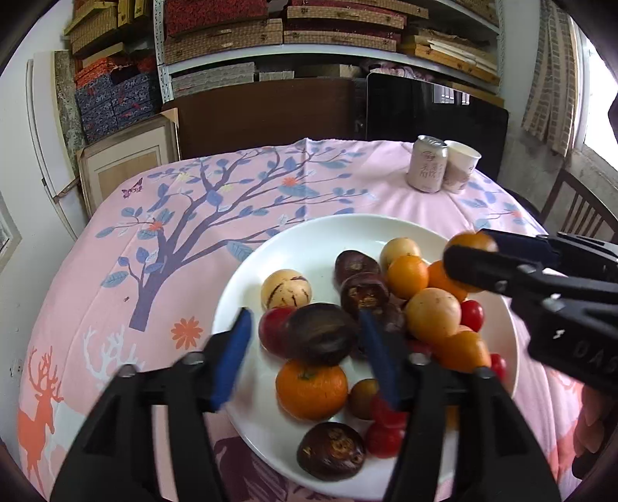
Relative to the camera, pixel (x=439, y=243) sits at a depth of 0.227 m.
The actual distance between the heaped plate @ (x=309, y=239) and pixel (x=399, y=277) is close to 0.098 m.
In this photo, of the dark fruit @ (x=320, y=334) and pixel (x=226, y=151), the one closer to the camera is the dark fruit @ (x=320, y=334).
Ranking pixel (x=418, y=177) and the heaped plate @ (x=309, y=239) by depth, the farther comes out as pixel (x=418, y=177).
